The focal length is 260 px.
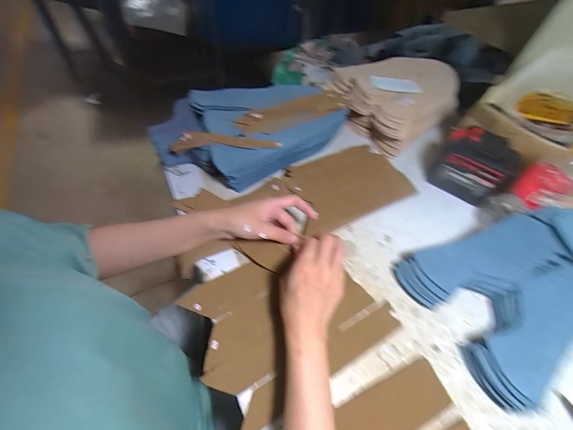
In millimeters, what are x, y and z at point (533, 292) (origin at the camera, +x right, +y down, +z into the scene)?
(329, 103, 343)

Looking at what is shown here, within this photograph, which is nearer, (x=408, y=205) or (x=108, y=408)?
(x=108, y=408)

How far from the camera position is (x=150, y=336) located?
26.8 cm

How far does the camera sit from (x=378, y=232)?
0.440 meters

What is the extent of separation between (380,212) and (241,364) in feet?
1.075

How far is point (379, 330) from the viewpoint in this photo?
0.348 m

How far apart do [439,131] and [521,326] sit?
0.484 m

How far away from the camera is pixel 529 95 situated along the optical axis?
478 mm

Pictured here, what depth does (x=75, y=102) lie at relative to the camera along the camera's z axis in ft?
6.930

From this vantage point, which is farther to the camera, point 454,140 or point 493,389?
point 454,140

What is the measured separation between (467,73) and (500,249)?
3.815 feet

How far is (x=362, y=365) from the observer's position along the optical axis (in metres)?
0.324

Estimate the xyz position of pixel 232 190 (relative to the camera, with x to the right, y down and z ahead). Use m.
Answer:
(-0.099, -0.045, 0.470)

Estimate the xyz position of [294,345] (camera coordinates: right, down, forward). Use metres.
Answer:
(0.009, 0.141, 0.278)

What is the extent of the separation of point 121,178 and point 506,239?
203.7cm

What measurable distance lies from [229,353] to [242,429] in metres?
0.076

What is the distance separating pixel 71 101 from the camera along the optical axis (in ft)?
6.851

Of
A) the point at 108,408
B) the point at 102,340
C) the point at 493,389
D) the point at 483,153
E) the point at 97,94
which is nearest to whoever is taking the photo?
the point at 108,408

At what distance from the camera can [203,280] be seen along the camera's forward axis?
369 mm

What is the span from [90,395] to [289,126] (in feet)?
1.424

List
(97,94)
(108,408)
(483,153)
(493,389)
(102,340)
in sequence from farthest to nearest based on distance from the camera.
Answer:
(97,94) → (483,153) → (493,389) → (102,340) → (108,408)

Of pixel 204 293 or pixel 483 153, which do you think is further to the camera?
pixel 483 153

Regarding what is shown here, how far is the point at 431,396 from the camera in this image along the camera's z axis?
12.31 inches
